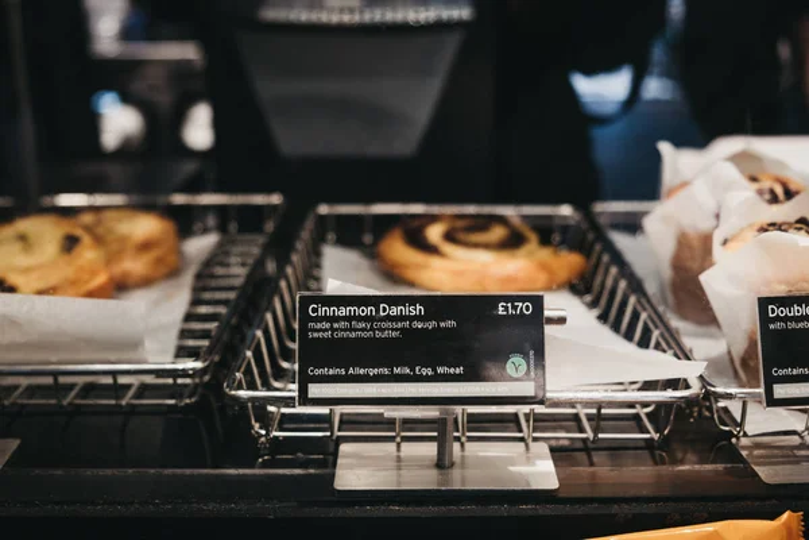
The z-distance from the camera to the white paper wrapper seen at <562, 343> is 557 millimeters.
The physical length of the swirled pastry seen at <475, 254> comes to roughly 119 millimeters.
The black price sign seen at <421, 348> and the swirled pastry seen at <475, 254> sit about 209 millimeters from each other.
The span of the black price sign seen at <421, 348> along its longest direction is 101 millimeters.
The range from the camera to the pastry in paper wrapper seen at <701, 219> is 689 millimeters.
